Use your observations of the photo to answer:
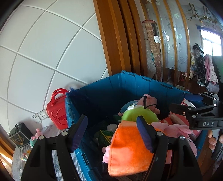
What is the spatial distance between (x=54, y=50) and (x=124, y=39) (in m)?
0.590

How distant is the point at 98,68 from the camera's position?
75.8 centimetres

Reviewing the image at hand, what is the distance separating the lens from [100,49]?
0.696 metres

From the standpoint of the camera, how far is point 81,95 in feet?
1.406

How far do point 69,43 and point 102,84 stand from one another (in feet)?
1.430

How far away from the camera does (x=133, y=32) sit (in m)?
0.653

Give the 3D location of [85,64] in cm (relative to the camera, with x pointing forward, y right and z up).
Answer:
(67.5, -22.1, 24.9)

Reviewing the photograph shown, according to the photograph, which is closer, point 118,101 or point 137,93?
point 137,93

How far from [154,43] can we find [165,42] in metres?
0.311

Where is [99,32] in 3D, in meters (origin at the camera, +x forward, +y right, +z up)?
(0.631, -0.103, 0.555)

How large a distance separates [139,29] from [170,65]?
764 mm

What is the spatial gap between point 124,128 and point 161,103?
1.006 feet

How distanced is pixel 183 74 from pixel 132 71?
116.58 inches

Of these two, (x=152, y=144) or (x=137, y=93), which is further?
(x=137, y=93)

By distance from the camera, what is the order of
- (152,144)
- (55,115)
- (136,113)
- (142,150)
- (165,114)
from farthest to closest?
(55,115), (165,114), (136,113), (142,150), (152,144)

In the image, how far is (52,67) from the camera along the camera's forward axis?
525 millimetres

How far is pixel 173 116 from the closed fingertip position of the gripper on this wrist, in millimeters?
192

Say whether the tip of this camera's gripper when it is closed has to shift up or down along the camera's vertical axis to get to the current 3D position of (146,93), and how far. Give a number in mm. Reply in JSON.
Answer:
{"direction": "up", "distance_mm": 37}

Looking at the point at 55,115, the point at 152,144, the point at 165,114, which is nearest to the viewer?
the point at 152,144

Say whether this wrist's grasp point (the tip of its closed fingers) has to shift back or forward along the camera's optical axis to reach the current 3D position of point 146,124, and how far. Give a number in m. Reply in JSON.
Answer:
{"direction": "back", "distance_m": 0.038}

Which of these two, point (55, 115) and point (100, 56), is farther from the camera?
point (100, 56)

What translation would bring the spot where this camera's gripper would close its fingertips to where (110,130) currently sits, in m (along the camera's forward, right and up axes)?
(0.259, -0.003, -0.142)

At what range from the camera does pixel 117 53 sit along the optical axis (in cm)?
69.1

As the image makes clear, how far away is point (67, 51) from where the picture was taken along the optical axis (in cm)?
55.1

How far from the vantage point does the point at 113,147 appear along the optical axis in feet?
0.369

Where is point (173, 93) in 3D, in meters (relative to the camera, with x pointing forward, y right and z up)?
(0.286, 0.259, 0.003)

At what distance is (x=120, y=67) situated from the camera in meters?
0.757
